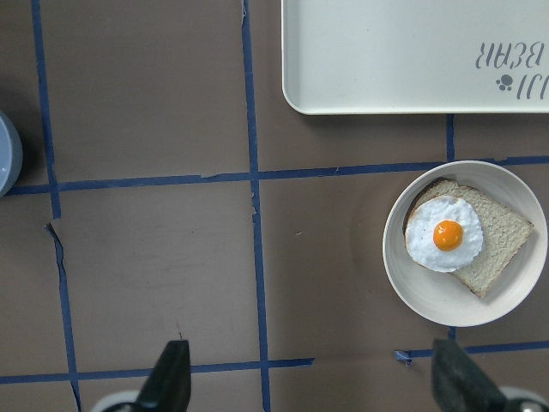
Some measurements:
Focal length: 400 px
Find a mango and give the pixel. Not visible
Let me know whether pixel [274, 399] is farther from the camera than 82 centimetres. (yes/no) No
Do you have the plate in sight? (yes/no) Yes
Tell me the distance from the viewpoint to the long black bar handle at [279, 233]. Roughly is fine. Not in the image
